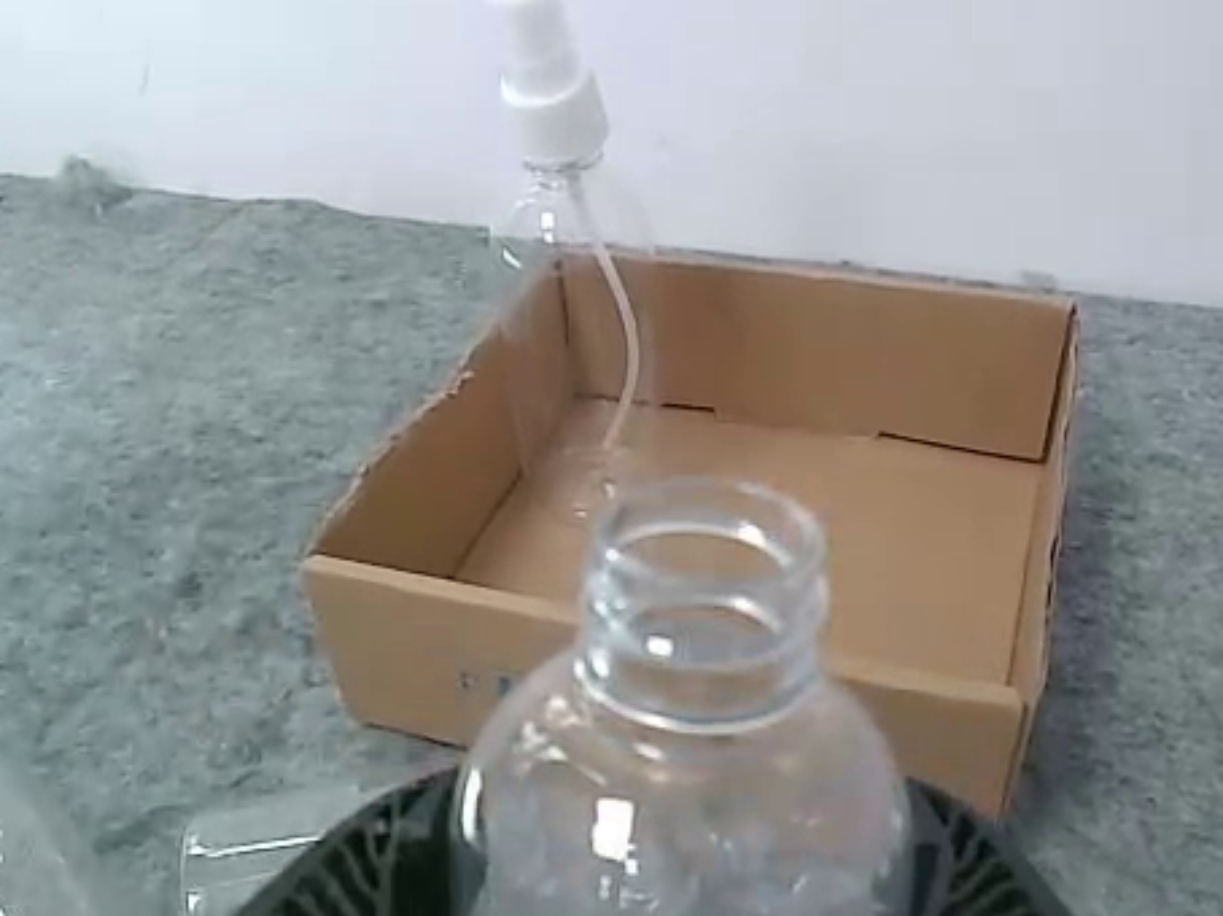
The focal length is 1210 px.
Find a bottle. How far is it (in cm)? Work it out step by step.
Pixel: (685, 844)
Endpoints: (456, 843), (909, 843)
Size in the image = 909 - 456 = 453 px
Real size ≈ 4.3 cm
Distance from the camera = focal length · real size / size in the image = 1210 · 4.3 / 453 = 11.5 cm
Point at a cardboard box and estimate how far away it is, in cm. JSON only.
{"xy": [906, 405], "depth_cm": 37.2}
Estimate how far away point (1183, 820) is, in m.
0.282
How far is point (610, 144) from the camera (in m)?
0.471
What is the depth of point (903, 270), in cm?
46.6
